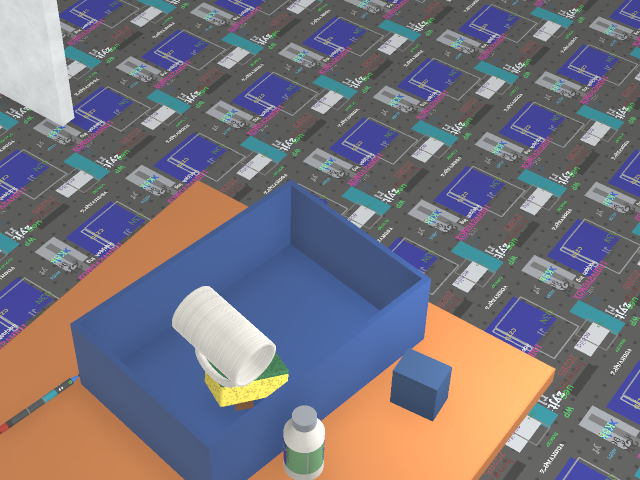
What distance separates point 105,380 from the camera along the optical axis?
1621 mm

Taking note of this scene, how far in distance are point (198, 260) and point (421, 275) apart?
29.7cm

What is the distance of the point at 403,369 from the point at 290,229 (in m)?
0.32

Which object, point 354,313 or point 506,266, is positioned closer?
point 354,313

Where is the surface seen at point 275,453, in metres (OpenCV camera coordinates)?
(-0.055, 0.265, 1.615)

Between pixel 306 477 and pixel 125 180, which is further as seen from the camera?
pixel 125 180

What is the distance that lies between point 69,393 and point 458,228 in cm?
136.4

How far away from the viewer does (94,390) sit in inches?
65.74

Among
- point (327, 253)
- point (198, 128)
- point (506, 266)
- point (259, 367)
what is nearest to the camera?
point (259, 367)

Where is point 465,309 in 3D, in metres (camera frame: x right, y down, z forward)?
(0.303, 0.145, 2.707)

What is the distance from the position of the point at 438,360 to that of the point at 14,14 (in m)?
1.60

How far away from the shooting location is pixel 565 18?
134.96 inches

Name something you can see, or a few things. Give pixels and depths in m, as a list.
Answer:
- pen (37, 404): 1.661 m
- mug (223, 338): 1.529 m

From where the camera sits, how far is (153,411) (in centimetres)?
155.3

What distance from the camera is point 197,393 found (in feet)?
5.53

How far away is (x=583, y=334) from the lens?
266.5 cm

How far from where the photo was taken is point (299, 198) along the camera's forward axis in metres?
1.79

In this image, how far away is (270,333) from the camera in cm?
175.8
